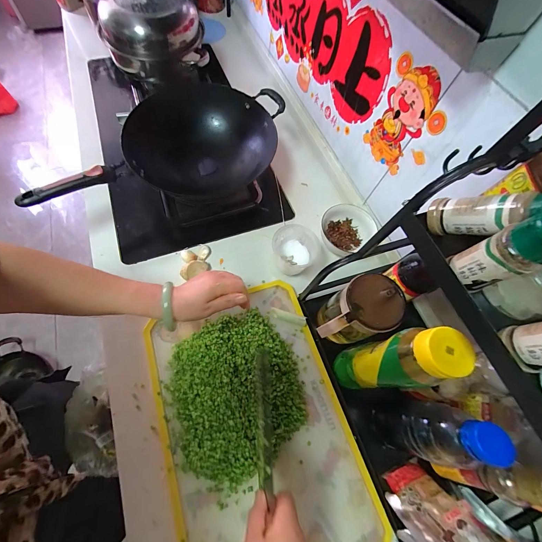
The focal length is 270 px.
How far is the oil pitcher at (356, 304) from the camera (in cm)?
45.6
